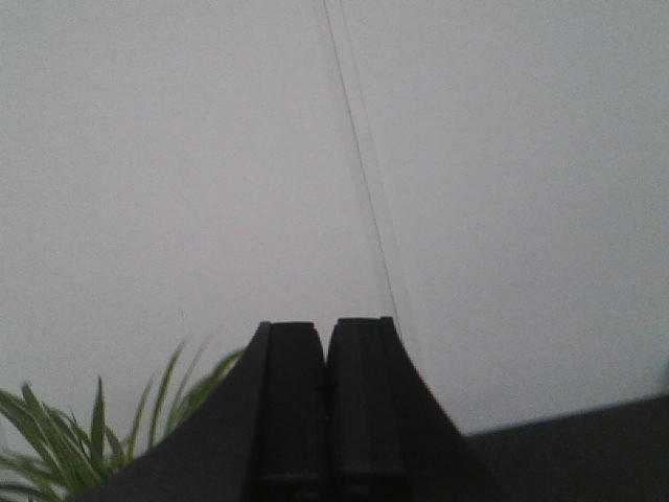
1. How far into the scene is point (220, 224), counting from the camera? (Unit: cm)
It's roughly 89.8 cm from the lens.
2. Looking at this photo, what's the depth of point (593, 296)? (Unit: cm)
Around 89.2 cm.
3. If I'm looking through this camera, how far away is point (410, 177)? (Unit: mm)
Point (410, 177) sits about 900 mm away.
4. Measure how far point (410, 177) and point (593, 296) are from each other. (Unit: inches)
About 14.7 in apart.
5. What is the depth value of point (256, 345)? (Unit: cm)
Its depth is about 10.6 cm.
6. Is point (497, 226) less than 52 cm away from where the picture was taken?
Nope
